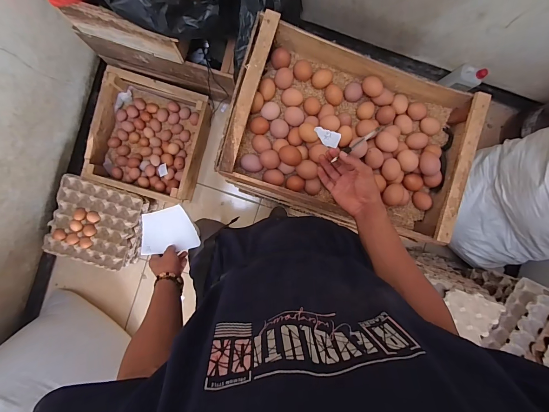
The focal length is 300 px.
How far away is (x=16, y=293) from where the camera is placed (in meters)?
1.135

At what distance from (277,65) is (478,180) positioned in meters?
0.895

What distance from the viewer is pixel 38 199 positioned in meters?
1.111

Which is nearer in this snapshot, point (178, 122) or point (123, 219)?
point (123, 219)

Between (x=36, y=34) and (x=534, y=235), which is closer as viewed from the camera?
(x=36, y=34)

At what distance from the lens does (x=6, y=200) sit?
970 mm

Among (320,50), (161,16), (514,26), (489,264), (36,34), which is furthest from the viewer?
(489,264)

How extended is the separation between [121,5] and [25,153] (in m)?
0.595

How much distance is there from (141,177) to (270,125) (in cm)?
76.6

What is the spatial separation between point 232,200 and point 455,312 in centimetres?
95.1

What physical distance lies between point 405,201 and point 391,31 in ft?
2.710

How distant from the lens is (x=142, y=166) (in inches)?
49.16

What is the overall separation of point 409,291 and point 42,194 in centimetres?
127.8

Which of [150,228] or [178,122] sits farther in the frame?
[178,122]

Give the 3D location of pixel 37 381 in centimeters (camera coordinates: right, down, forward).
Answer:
(-74.6, 55.3, 92.9)

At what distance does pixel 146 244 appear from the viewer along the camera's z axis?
0.706 metres

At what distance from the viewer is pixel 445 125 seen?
28.96 inches

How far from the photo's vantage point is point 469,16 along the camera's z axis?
0.985 meters

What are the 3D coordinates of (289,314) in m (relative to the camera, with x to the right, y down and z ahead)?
(0.014, 0.102, 0.278)

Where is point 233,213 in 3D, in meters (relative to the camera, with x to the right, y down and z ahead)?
(-0.190, 0.035, 1.373)

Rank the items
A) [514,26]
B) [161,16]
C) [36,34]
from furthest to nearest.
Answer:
[514,26] → [36,34] → [161,16]

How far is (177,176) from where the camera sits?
49.45 inches

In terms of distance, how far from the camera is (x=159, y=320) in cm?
46.3
